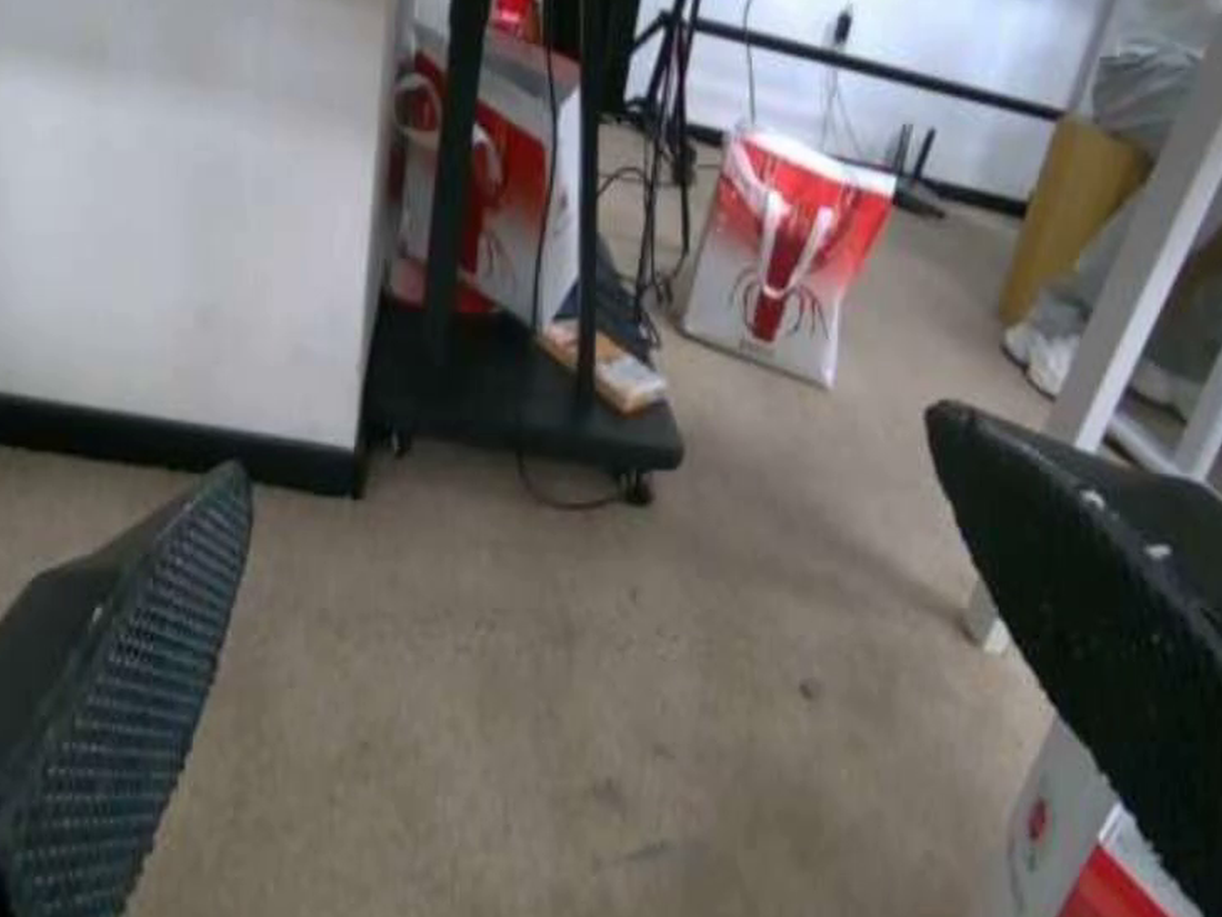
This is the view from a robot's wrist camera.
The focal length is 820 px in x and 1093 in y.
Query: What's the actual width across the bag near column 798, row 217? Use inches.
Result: Around 10.2 inches
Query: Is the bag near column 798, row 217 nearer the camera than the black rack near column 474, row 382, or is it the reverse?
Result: The black rack
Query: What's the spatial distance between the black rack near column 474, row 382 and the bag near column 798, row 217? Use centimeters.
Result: Around 66.9 centimeters
